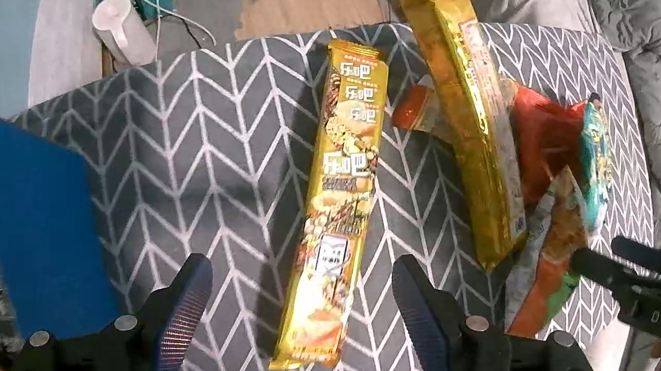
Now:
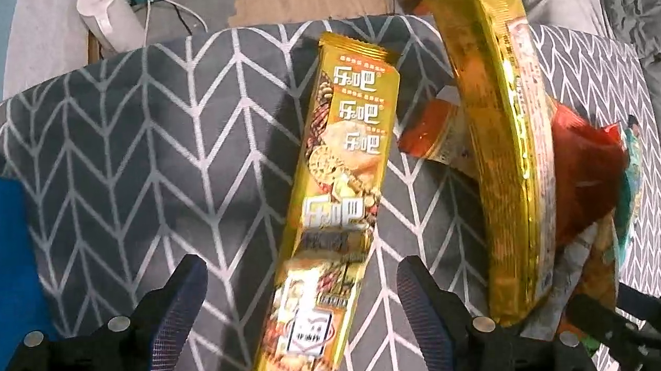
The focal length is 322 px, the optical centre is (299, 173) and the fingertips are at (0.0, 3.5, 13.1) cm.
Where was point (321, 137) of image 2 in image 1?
[333, 111]
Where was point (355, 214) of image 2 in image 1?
[360, 164]
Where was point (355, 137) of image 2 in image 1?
[357, 111]
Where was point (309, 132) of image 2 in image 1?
[325, 108]
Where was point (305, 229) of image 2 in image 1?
[325, 175]
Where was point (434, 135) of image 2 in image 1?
[417, 111]
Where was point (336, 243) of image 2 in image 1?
[348, 186]
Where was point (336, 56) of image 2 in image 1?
[341, 56]
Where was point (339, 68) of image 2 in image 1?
[344, 63]
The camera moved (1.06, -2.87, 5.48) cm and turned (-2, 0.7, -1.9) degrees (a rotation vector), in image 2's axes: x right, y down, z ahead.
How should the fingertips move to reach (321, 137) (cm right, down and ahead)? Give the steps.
Same point in image 1: (333, 111)
Lens distortion: small
With the camera's turn undone = (333, 111) rotated by (2, -0.7, 1.9) degrees = (331, 100)
Shift in y = 100 - 137 = -37 px
Pixels from centre = 100 - 173 = -73 px
Depth = (focal length · move down - pixels from centre · move ahead) / shift = (322 · (-2.87) - (-73) · 5.48) / (-37) = (-924.14 - (-400.04)) / (-37) = -524.1 / (-37) = 14.2 cm
Right of the camera = (x - centre x) · depth / focal length = (321 - 299) · 14.2 / 322 = 1.0 cm
Down from the camera = (y - centre y) · depth / focal length = (137 - 173) · 14.2 / 322 = -1.6 cm
From the fingertips = (right, down, depth) - fingertips = (1.0, -1.6, 14.2) - (0.0, 3.5, 13.1) = (1.0, -5.1, 1.1) cm
Between the fingers? no
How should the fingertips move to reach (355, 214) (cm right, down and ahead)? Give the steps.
Same point in image 1: (360, 164)
Lens distortion: small
With the camera's turn undone = (360, 164) rotated by (2, -0.7, 1.9) degrees = (356, 155)
Shift in y = 155 - 214 = -59 px
Pixels from centre = 155 - 173 = -18 px
Depth = (focal length · move down - pixels from centre · move ahead) / shift = (322 · (-2.87) - (-18) · 5.48) / (-59) = (-924.14 - (-98.64)) / (-59) = -825.5 / (-59) = 14.0 cm
Right of the camera = (x - centre x) · depth / focal length = (355 - 299) · 14.0 / 322 = 2.4 cm
Down from the camera = (y - centre y) · depth / focal length = (214 - 173) · 14.0 / 322 = 1.8 cm
From the fingertips = (right, down, depth) - fingertips = (2.4, 1.8, 14.0) - (0.0, 3.5, 13.1) = (2.4, -1.7, 0.9) cm
Between the fingers? maybe
